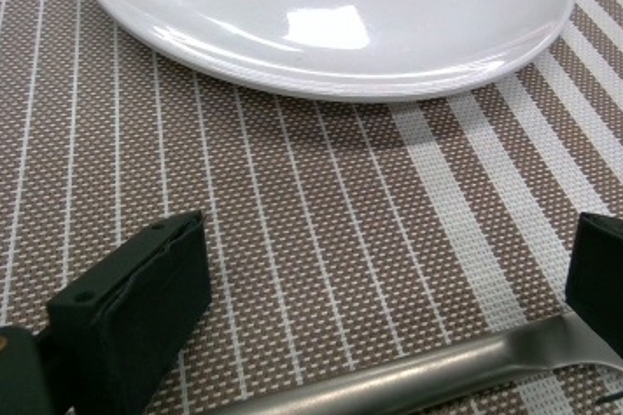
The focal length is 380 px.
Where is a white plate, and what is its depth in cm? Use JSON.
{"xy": [343, 48], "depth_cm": 14.4}
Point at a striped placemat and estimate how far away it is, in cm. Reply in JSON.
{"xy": [392, 211], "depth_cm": 11.5}
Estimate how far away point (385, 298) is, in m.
0.101
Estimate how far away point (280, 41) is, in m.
0.141
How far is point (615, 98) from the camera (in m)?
0.149
